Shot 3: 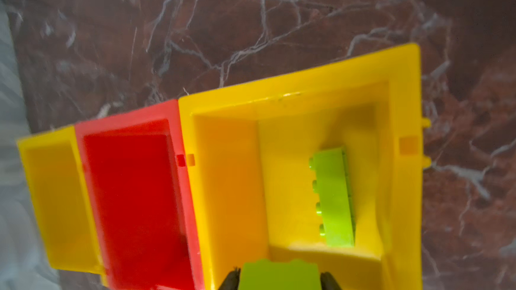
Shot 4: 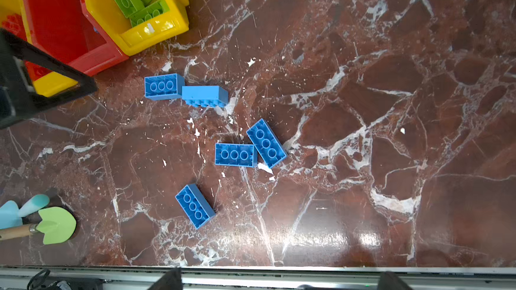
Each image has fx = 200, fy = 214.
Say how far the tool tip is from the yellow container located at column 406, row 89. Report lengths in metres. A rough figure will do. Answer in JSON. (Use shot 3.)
{"result_m": 0.09}

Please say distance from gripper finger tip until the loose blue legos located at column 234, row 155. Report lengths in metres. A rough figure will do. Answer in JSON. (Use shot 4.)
{"result_m": 0.24}

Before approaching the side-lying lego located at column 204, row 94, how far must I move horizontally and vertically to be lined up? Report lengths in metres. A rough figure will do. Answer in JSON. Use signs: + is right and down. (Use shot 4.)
{"right_m": -0.11, "down_m": -0.04}

